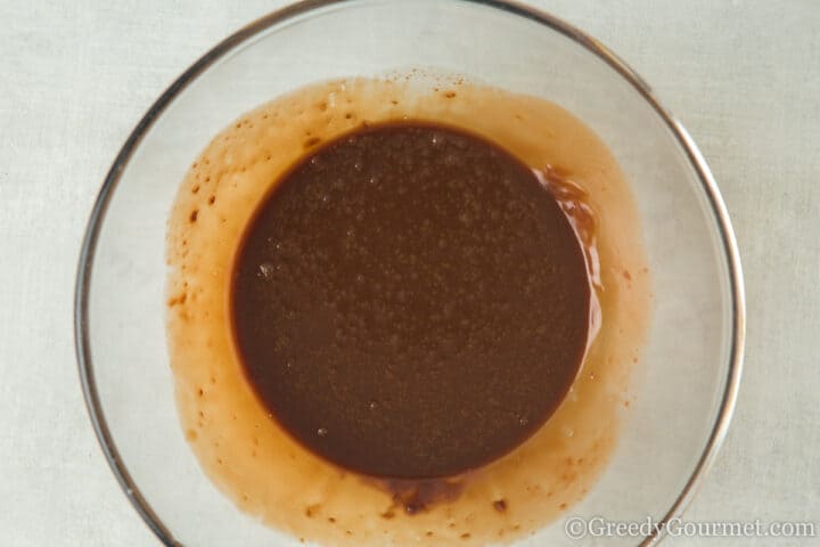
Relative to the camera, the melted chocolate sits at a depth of four hundred twenty-six millimetres.
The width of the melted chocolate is one hundred twenty-three millimetres.
